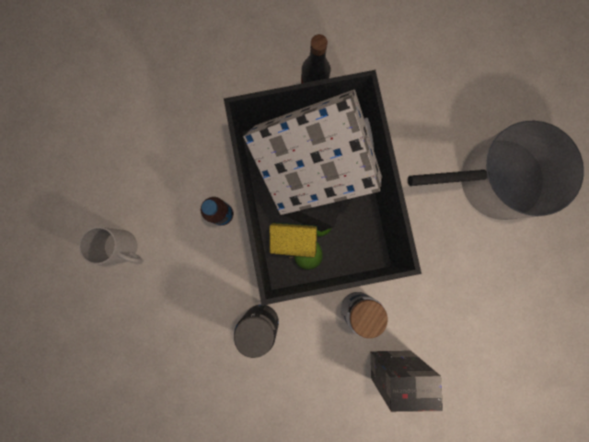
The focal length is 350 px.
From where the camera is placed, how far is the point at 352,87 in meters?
0.716

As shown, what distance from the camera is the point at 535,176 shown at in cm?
83.0

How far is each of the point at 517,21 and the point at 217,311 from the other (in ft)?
3.323

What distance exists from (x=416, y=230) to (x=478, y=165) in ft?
0.629

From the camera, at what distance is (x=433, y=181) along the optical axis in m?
0.697

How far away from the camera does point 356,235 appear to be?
32.25 inches

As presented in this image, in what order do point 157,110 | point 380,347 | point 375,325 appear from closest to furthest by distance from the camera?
1. point 375,325
2. point 380,347
3. point 157,110

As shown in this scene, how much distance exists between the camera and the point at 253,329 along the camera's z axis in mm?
657

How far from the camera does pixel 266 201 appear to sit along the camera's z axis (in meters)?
0.827

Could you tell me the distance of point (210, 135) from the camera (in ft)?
2.770

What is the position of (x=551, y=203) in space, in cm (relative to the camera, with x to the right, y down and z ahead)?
(56.2, -3.9, 76.8)

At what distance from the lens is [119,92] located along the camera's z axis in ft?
2.803

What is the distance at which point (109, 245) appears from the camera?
32.17 inches

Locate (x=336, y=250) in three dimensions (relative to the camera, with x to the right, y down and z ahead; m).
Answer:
(0.097, 0.067, 0.816)

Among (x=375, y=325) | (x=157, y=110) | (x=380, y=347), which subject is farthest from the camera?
(x=157, y=110)

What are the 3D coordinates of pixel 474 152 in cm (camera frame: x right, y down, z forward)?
(41.2, -15.7, 80.4)

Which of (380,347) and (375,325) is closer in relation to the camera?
(375,325)

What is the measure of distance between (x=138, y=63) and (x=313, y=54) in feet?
1.569

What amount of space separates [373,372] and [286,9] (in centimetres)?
88.4

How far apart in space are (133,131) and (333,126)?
0.541 metres

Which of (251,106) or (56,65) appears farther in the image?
(56,65)

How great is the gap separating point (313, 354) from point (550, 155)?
699 millimetres

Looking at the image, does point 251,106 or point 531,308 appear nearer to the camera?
point 251,106
